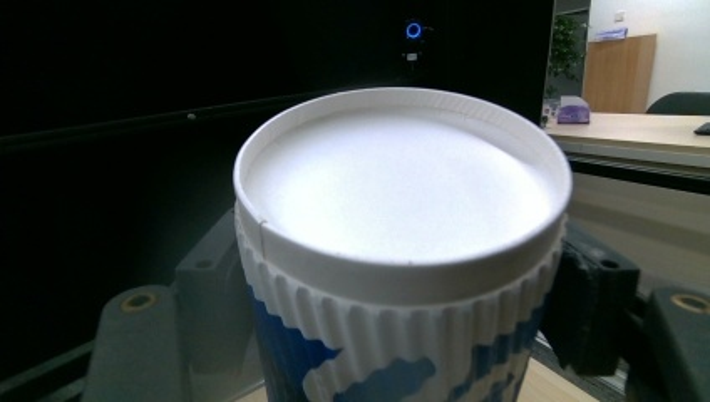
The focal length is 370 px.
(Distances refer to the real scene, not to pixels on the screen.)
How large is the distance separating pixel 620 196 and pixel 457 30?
89.3 cm

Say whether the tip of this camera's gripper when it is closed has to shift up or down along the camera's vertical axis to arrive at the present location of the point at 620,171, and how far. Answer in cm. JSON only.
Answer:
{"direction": "up", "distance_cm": 9.0}

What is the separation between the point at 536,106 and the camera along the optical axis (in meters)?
1.194

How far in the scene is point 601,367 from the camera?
77mm

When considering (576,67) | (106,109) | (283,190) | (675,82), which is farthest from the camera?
(576,67)

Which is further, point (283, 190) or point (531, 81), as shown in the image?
point (531, 81)

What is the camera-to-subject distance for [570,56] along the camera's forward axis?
3864mm

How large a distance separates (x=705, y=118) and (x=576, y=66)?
2738 mm

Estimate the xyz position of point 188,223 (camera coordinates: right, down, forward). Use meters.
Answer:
(-0.469, 0.066, 1.026)

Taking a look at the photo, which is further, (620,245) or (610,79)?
(610,79)

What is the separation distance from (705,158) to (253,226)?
1.483 meters

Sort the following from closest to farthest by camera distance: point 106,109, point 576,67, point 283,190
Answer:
point 283,190 → point 106,109 → point 576,67

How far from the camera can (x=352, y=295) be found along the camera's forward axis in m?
0.056

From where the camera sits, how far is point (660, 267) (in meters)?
1.337

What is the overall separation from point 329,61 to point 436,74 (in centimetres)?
44.1

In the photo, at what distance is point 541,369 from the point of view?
537 millimetres

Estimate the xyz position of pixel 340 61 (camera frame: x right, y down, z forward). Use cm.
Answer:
(-4.6, -46.6, 121.6)

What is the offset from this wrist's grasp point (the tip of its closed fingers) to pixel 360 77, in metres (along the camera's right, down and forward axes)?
(0.014, -0.437, 1.166)

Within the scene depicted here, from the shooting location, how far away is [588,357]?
0.076m

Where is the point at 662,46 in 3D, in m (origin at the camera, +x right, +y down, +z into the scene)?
(2.872, -1.440, 3.374)

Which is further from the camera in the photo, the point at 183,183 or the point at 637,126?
the point at 637,126

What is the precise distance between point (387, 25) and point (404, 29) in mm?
80

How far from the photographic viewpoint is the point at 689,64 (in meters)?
3.255

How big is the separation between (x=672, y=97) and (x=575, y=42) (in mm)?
2159

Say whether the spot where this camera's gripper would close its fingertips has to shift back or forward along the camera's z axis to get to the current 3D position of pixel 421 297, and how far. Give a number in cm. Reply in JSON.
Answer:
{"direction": "back", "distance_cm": 5.7}

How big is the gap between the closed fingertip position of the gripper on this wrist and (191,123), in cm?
99.1

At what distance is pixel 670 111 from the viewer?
199.6 cm
